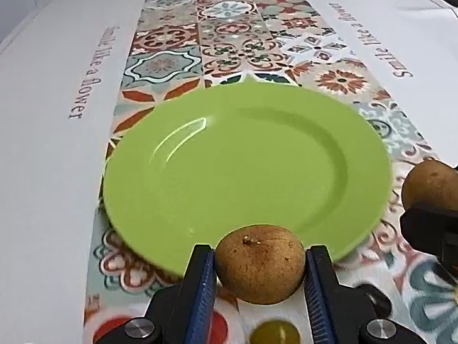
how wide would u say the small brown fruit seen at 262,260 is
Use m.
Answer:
0.027
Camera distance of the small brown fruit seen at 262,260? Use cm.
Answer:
10.9
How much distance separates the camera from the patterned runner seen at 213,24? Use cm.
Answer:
55.6
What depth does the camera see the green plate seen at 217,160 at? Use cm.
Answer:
31.1
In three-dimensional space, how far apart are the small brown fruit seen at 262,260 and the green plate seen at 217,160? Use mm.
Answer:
207
